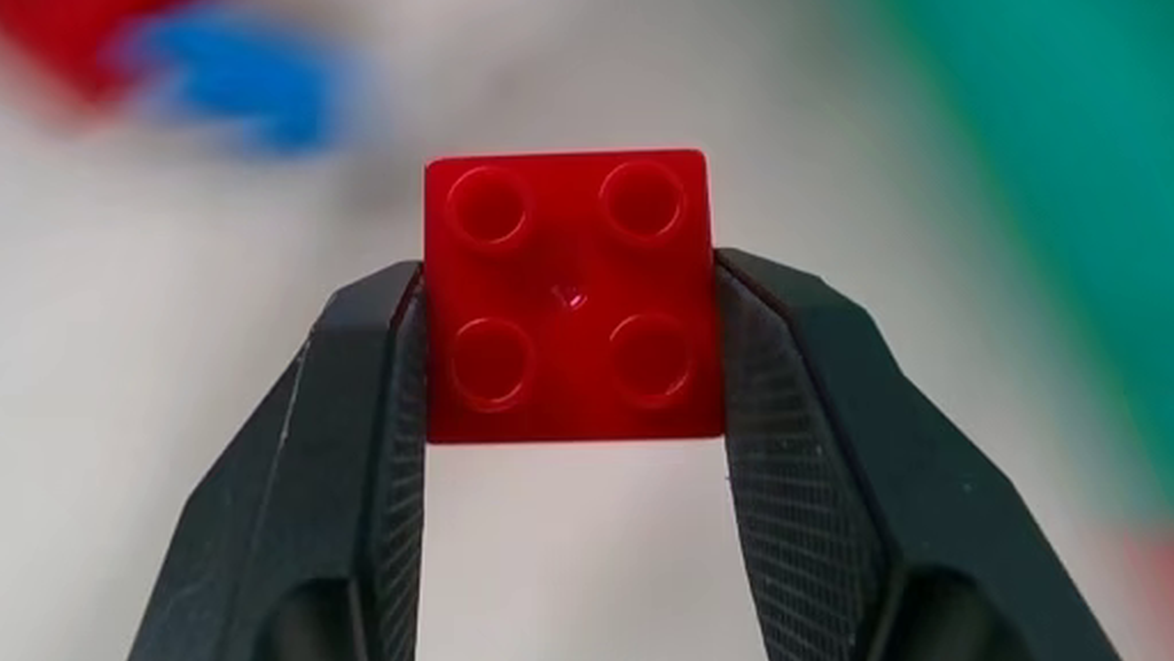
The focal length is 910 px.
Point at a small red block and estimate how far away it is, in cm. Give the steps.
Pixel: (569, 297)
Edges: (568, 152), (577, 441)
Size in the image = sqrt((577 - 568)**2 + (441 - 152)**2) = 289 px
Actual size ~ 3.0 cm
Depth = focal length * actual size / size in the image = 910 * 3.0 / 289 = 9.4 cm
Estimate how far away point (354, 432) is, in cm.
6.7
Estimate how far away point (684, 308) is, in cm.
9.3
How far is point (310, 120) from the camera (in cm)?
15.0
